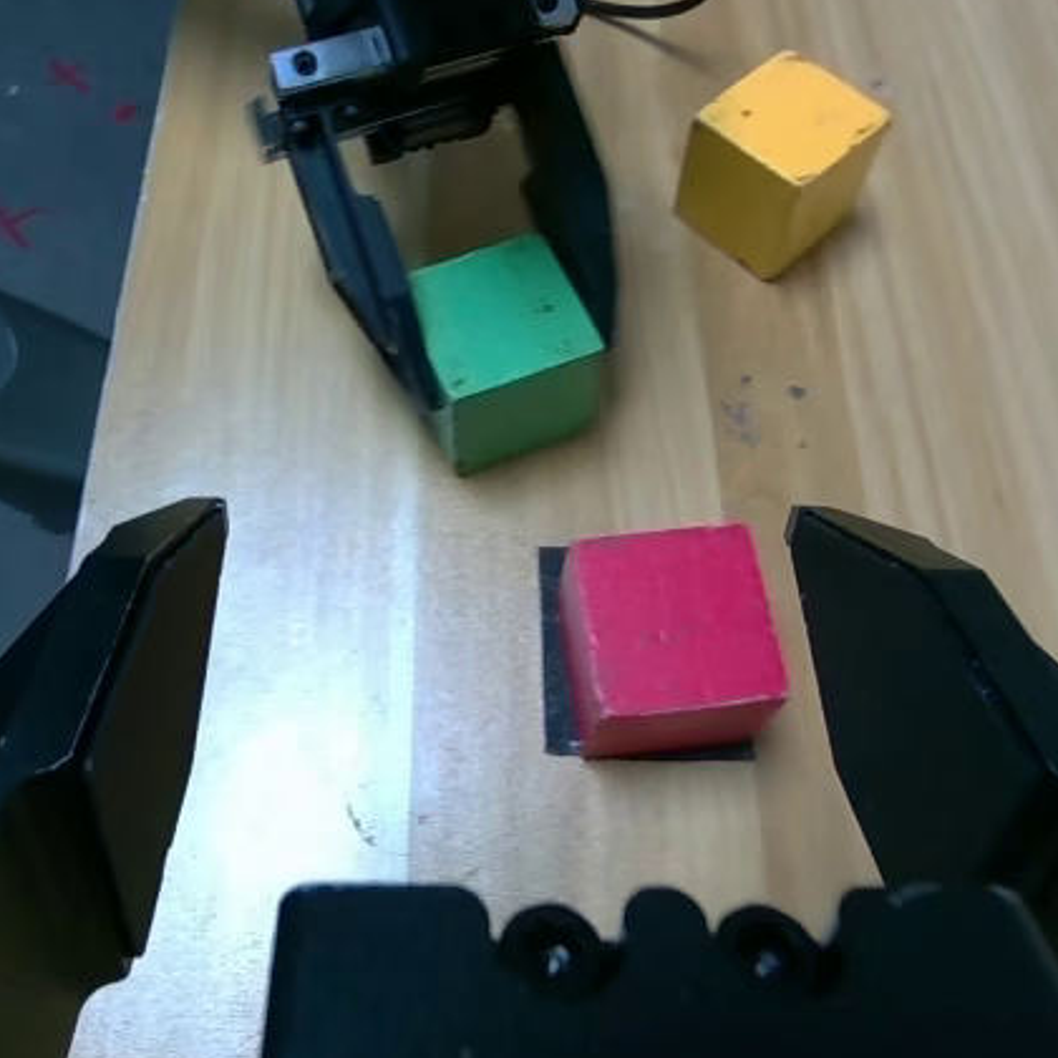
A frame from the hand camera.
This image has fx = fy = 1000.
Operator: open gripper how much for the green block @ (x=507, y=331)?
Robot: 4.1 centimeters
